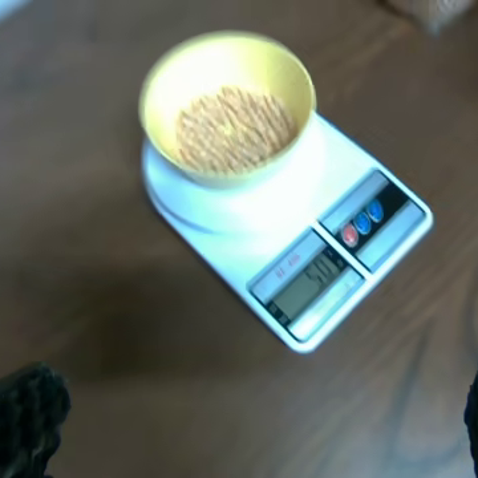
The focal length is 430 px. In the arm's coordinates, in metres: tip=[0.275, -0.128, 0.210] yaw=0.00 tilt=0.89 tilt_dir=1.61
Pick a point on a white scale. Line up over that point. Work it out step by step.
White scale: pixel (303, 234)
Spot straight below the gripper: (282, 423)
Error right in the picture ~ 0.016 m
Error up in the picture ~ 0.129 m
Picture right, in the arm's axes = (cos(yaw), sin(yaw)) = (cos(0.00), sin(0.00)) = (1.000, 0.000)
Picture up, in the arm's axes = (-sin(yaw), cos(yaw)) = (0.000, 1.000)
Move = error right * picture right + error up * picture up = 0.016 * (1.000, 0.000) + 0.129 * (0.000, 1.000) = (0.016, 0.129) m
New position = tip + move = (0.275, -0.128) + (0.016, 0.129) = (0.291, 0.001) m
Distance to move = sqrt(0.016**2 + 0.129**2) = 0.130 m
Already lined up (within 0.02 m)? 0.130 >= 0.02, so no
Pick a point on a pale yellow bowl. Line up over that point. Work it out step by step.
Pale yellow bowl: pixel (223, 59)
Spot straight below the gripper: (282, 423)
Error right in the picture ~ -0.043 m
Error up in the picture ~ 0.254 m
Picture right, in the arm's axes = (cos(yaw), sin(yaw)) = (cos(0.00), sin(0.00)) = (1.000, 0.000)
Picture up, in the arm's axes = (-sin(yaw), cos(yaw)) = (0.000, 1.000)
Move = error right * picture right + error up * picture up = -0.043 * (1.000, 0.000) + 0.254 * (0.000, 1.000) = (-0.043, 0.254) m
New position = tip + move = (0.275, -0.128) + (-0.043, 0.254) = (0.232, 0.126) m
Distance to move = sqrt((-0.043)**2 + 0.254**2) = 0.258 m
Already lined up (within 0.02 m)? 0.258 >= 0.02, so no
